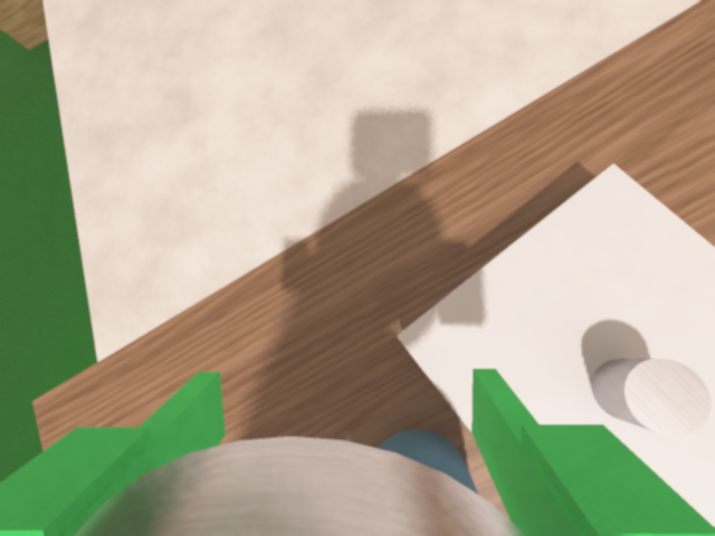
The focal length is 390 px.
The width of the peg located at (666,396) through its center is 29mm.
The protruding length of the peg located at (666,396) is 38mm.
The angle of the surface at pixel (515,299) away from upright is 90 degrees.
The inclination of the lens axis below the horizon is 72 degrees.
